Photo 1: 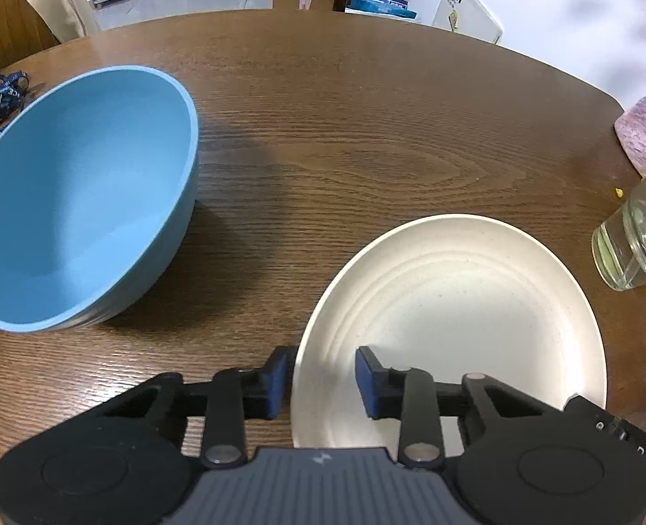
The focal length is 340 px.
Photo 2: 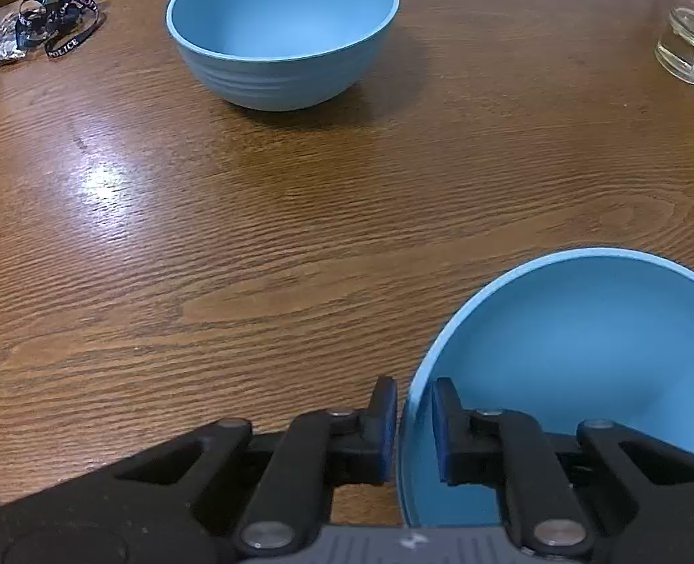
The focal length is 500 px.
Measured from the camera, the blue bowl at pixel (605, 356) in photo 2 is 18.5 centimetres away.
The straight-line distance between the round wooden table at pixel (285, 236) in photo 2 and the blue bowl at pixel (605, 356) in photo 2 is 17.9 centimetres.
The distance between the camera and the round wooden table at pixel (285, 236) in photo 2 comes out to 27.9 centimetres.
